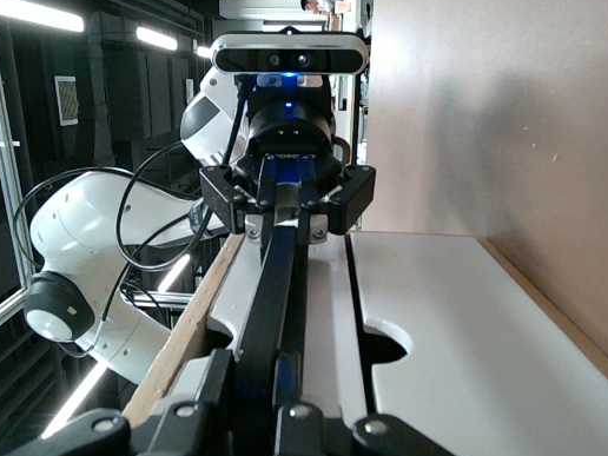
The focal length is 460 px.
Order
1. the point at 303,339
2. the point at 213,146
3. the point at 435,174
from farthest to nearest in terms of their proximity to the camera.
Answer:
1. the point at 435,174
2. the point at 213,146
3. the point at 303,339

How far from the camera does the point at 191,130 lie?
1.512 ft

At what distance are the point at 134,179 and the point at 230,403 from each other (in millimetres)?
445

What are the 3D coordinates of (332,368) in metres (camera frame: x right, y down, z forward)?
(0.012, 0.057, 0.189)

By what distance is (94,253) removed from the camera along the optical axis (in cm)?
59.2

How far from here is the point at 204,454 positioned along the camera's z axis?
109 millimetres

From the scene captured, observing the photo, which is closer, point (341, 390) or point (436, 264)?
point (341, 390)

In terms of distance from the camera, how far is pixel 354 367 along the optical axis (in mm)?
190

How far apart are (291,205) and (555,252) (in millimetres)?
161

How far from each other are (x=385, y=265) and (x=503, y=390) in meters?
0.121

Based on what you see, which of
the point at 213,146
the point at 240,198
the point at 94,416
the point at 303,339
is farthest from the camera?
the point at 213,146

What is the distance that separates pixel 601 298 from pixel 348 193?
0.148 metres

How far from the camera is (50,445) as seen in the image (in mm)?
103

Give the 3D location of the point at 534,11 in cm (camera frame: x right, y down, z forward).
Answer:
(15.3, -14.4, 30.1)

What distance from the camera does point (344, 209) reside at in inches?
11.40

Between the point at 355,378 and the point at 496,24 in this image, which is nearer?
the point at 355,378

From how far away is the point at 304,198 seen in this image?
291 mm

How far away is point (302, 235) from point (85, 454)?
17.5 centimetres

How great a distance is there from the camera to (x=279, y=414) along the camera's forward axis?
11.9 cm

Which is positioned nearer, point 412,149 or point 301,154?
point 301,154

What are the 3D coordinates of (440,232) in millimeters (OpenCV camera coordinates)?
(153, 5, 521)

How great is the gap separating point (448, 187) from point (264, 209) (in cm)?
27.0

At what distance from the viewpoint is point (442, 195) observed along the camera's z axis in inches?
20.27
